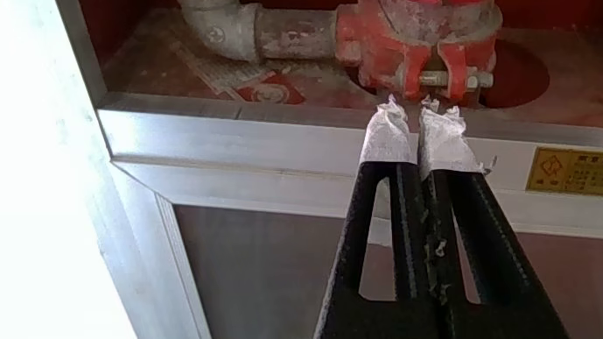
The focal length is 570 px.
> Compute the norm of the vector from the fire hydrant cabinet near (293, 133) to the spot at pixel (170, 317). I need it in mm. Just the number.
247
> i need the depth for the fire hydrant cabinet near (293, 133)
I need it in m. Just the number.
0.342
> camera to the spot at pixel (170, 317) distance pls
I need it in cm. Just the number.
50.8
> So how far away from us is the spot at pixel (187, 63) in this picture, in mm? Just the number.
416
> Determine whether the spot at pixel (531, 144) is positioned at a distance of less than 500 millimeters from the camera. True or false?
true
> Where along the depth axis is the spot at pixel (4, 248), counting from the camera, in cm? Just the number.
88.1
